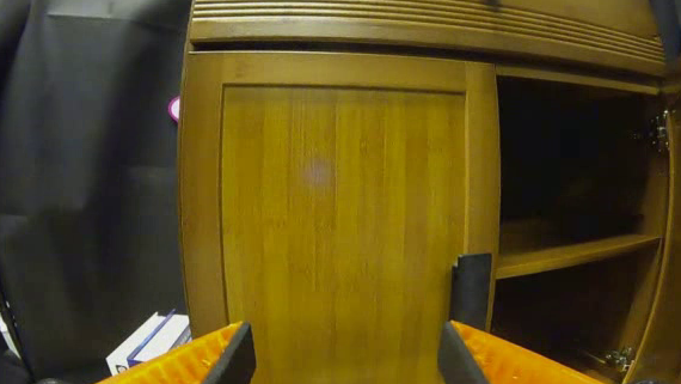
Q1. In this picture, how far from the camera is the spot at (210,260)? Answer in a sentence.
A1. I'd estimate 0.285 m.

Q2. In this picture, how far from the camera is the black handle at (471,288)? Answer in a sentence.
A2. I'd estimate 0.288 m.

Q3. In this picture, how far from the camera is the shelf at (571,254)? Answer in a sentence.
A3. I'd estimate 0.367 m.

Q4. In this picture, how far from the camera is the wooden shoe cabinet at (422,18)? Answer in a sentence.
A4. I'd estimate 0.291 m.

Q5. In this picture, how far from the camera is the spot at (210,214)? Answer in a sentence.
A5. I'd estimate 0.283 m.

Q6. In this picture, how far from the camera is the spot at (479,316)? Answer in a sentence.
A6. I'd estimate 0.290 m.

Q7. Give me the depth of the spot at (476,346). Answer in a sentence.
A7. It's about 0.135 m away.

